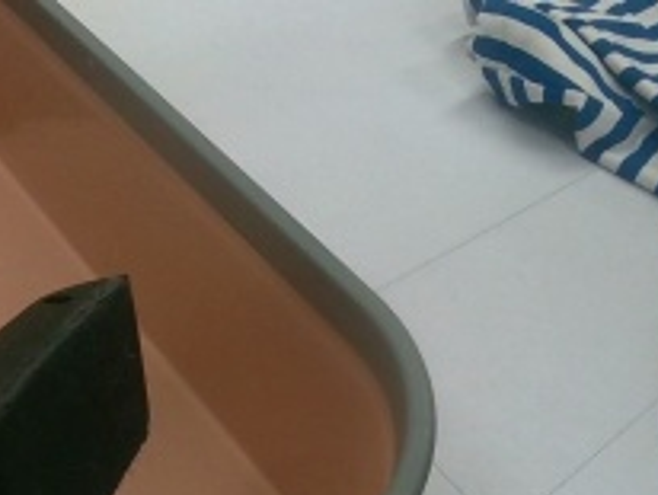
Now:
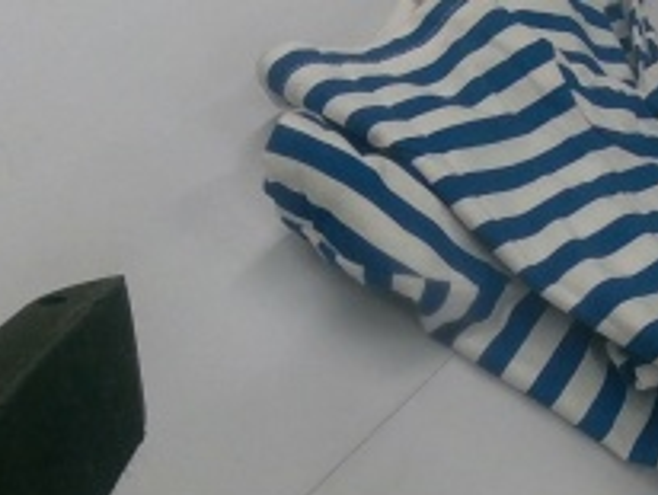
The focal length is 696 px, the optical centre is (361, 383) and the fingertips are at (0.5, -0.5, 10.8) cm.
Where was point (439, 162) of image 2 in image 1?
[595, 33]
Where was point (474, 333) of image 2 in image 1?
[615, 151]
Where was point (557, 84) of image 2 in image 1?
out of view
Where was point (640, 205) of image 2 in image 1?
out of view
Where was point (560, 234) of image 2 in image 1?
out of view
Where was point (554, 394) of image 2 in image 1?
out of view
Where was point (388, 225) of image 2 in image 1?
[563, 57]
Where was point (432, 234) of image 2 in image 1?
[591, 71]
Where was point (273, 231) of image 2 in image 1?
[471, 89]
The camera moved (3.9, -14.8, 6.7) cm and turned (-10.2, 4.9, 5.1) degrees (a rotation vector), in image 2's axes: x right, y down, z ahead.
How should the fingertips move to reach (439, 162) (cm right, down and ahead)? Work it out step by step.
Same point in image 1: (595, 33)
Lens distortion: small
With the camera's turn undone = (595, 33) rotated by (10.2, -4.9, -5.1) degrees = (513, -148)
Shift in y = -148 - 162 = -310 px
Pixels from centre = -148 - 383 = -531 px
Depth = (focal length · move down - pixels from centre · move ahead) / shift = (696 · (-14.8) - (-531) · 6.7) / (-310) = (-10300.8 - (-3557.7)) / (-310) = -6743.1 / (-310) = 21.8 cm
Right of the camera = (x - centre x) · depth / focal length = (439 - 361) · 21.8 / 696 = 2.4 cm
Down from the camera = (y - centre y) · depth / focal length = (162 - 383) · 21.8 / 696 = -6.9 cm
From the fingertips = (right, down, depth) - fingertips = (2.4, -6.9, 21.8) - (0.5, -0.5, 10.8) = (1.9, -6.4, 11.0) cm
Between the fingers? no
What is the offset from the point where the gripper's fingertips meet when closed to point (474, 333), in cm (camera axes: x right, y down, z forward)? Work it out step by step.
Same point in image 1: (615, 151)
Lens distortion: small
With the camera's turn undone = (615, 151) rotated by (10.2, -4.9, -5.1) degrees = (539, -9)
Shift in y = -9 - 333 = -342 px
Pixels from centre = -9 - 383 = -392 px
Depth = (focal length · move down - pixels from centre · move ahead) / shift = (696 · (-14.8) - (-392) · 6.7) / (-342) = (-10300.8 - (-2626.4)) / (-342) = -7674.4 / (-342) = 22.4 cm
Right of the camera = (x - centre x) · depth / focal length = (474 - 361) · 22.4 / 696 = 3.6 cm
Down from the camera = (y - centre y) · depth / focal length = (333 - 383) · 22.4 / 696 = -1.6 cm
From the fingertips = (right, down, depth) - fingertips = (3.6, -1.6, 22.4) - (0.5, -0.5, 10.8) = (3.1, -1.1, 11.6) cm
Between the fingers? no
